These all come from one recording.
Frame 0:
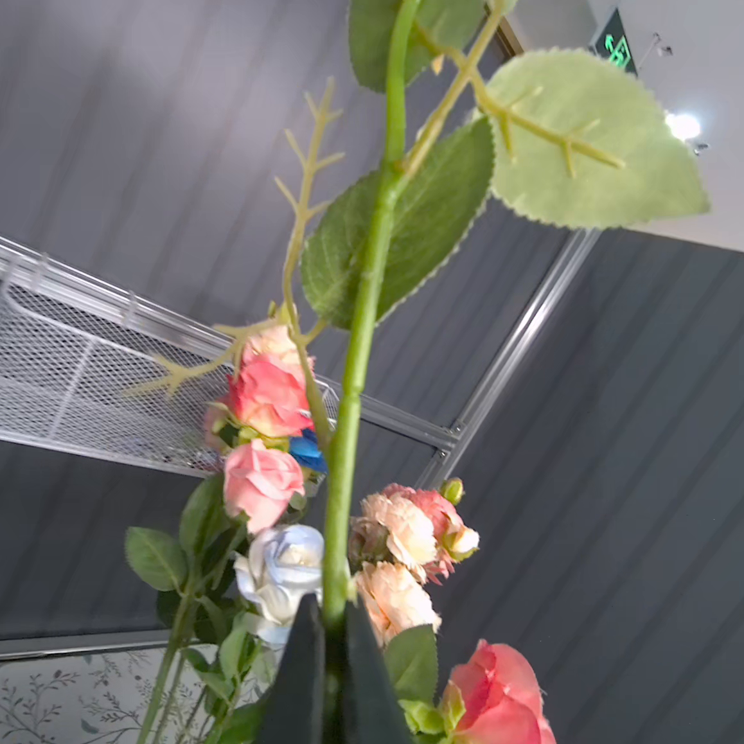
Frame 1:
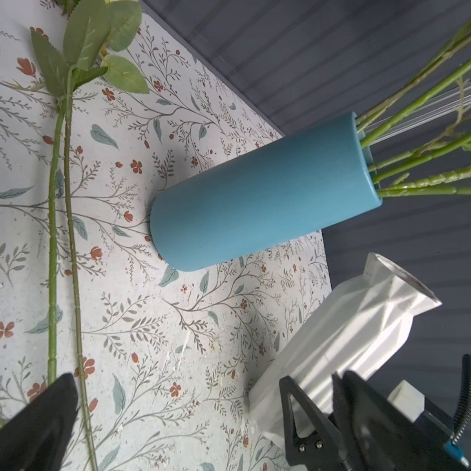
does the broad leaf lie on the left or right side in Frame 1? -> Left.
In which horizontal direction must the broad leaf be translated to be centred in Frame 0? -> Left.
